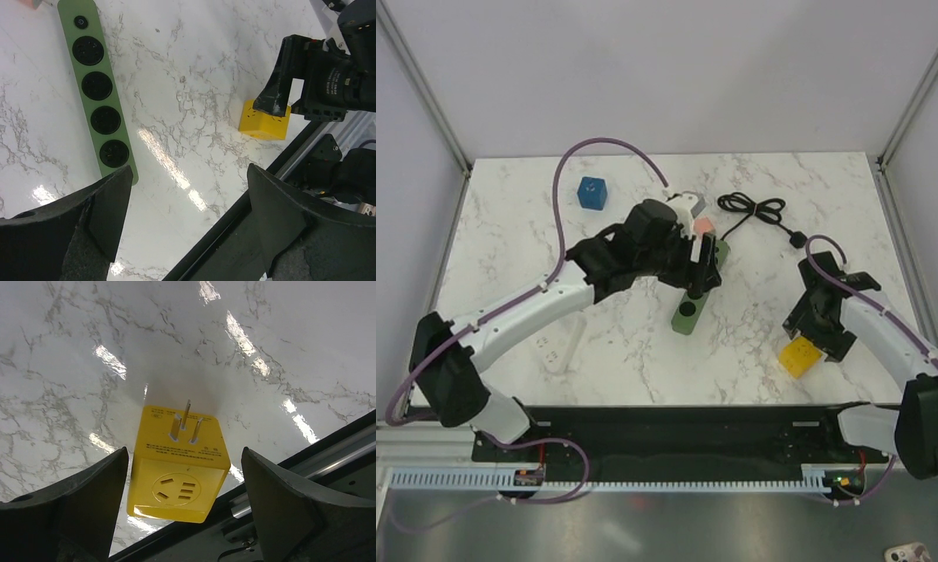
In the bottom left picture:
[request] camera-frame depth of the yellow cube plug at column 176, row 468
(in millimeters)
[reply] 132 millimeters
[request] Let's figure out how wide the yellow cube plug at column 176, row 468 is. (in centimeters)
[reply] 5.7 centimeters
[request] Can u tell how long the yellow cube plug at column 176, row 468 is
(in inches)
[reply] 3.4 inches
